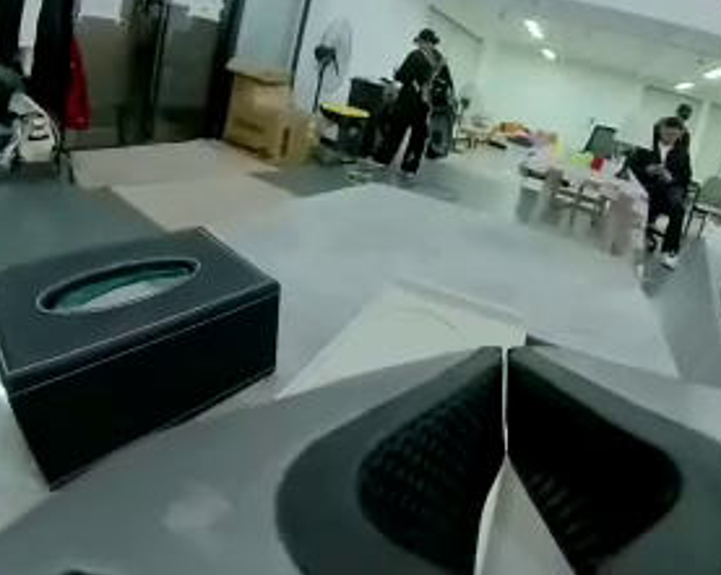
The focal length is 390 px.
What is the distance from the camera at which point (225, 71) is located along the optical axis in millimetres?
3335

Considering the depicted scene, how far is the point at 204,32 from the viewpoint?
117.98 inches

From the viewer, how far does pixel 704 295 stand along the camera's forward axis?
2.123m

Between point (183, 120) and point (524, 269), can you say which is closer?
point (524, 269)

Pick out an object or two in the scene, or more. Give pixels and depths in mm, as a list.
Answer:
- lid [396, 331]: 327 mm

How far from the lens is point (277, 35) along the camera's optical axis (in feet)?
11.837

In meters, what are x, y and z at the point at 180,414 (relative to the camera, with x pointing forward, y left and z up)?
(0.306, 0.132, -0.096)

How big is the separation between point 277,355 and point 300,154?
10.993 ft

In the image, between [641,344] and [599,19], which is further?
[599,19]

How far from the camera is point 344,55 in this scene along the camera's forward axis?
3709mm

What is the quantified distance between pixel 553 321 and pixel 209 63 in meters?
3.722

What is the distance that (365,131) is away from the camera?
13.212 ft

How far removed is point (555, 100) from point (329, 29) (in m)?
4.651

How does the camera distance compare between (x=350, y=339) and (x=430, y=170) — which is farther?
(x=430, y=170)

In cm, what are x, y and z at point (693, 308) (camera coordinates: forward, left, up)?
(197.3, -203.5, -27.5)

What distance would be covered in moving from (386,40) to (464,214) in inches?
187.47

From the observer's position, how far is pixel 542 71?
5.765 meters

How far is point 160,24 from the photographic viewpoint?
8.759 feet
